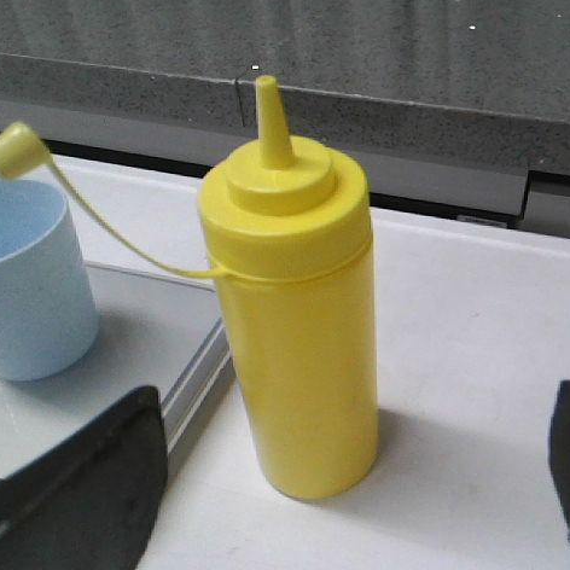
Q1. What's the left-right and up-down distance between where the gripper is pointing and the yellow seasoning bottle at x=284, y=204?
A1. Left 27 millimetres; up 22 millimetres.

Q2. Relative to the hand, does the light blue cup at x=35, y=307 fall on the left or right?
A2. Left.

Q3. How far is the yellow seasoning bottle at x=284, y=204 from where the picture was taken?
A3. 192 millimetres.

Q4. In this picture, how far from the camera is the light blue cup at x=35, y=307?
A4. 274 millimetres.

